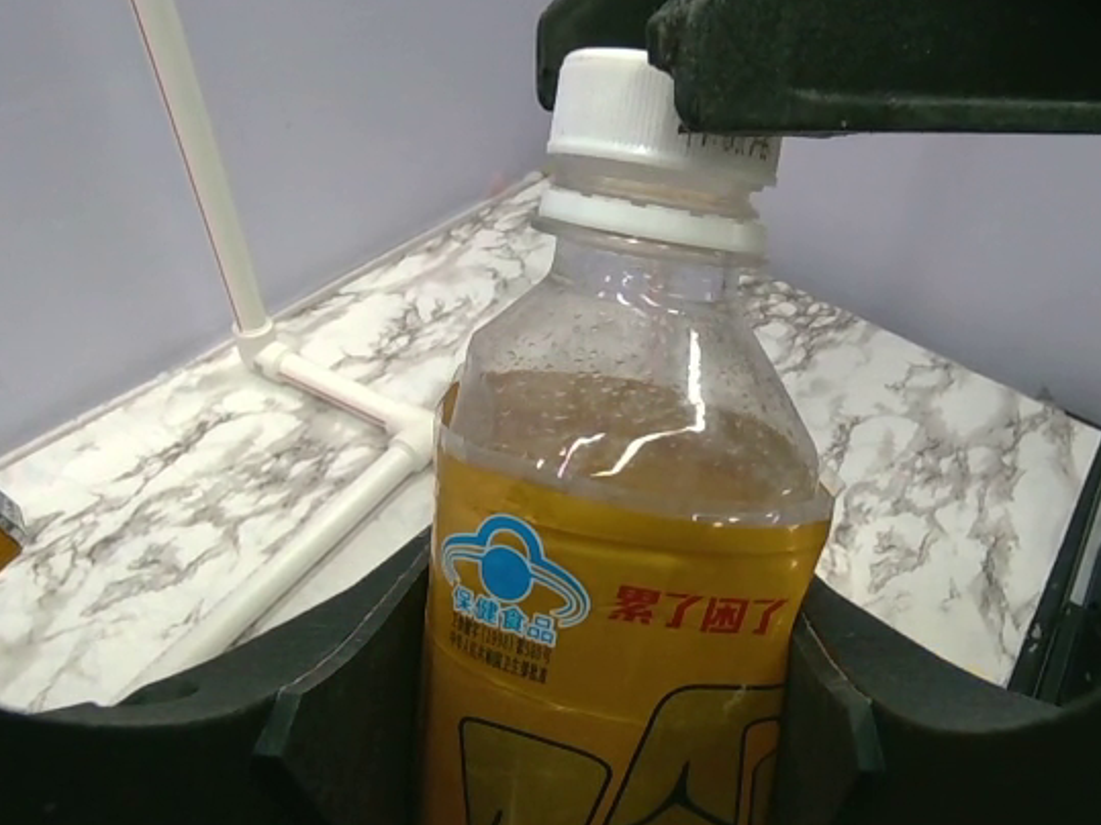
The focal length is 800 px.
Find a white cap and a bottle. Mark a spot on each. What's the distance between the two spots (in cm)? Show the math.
White cap: pixel (617, 123), depth: about 9.5 cm
Bottle: pixel (632, 511), depth: about 8.9 cm
Gap across the image: about 4.6 cm
Depth gap = 9.5 - 8.9 = 0.6 cm
Total distance = sqrt(gap across the image^2 + depth gap^2) = sqrt(4.6^2 + 0.6^2) = 4.6 cm
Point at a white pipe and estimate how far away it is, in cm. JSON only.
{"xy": [164, 47], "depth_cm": 51.7}
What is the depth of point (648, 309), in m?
0.10
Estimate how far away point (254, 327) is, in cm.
68.4
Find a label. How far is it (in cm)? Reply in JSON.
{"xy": [609, 644], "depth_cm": 9.3}
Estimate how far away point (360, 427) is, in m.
0.68
